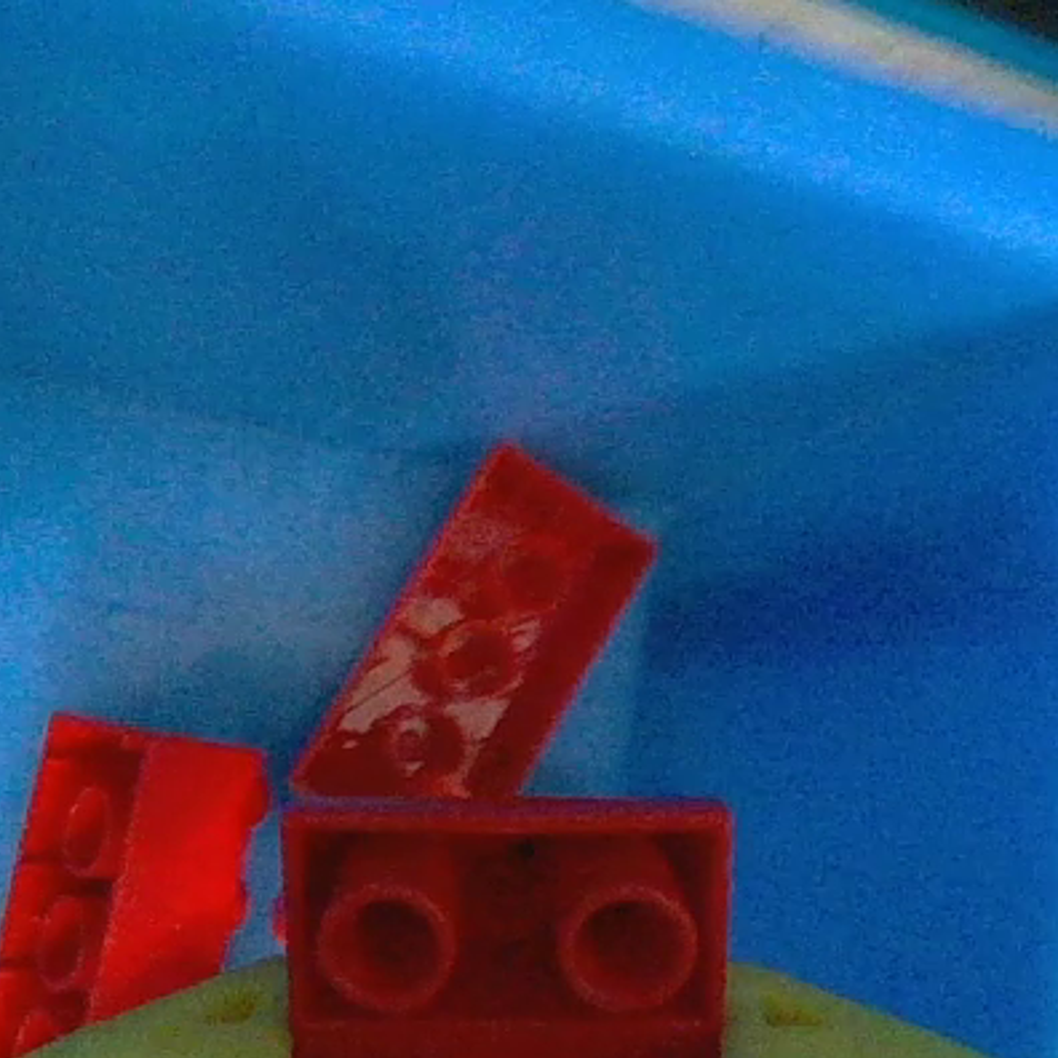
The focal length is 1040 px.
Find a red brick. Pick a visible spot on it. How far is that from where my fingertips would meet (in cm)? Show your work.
Where the fingertips would meet: pixel (505, 1021), depth ≈ 9.3 cm
Red brick: pixel (506, 923), depth ≈ 7.2 cm
Forward = object depth - fingertip depth = 7.2 - 9.3 = -2.1 cm
Right of the fingertips ≈ 0.0 cm
Down from the fingertips ≈ -1.5 cm
Straight-line distance = sqrt(forward^2 + right^2 + down^2) = sqrt((-2.1)^2 + 0.0^2 + (-1.5)^2) = 2.6 cm
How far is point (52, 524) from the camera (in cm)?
17.2
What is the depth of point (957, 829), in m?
0.10
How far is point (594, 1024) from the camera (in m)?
0.07
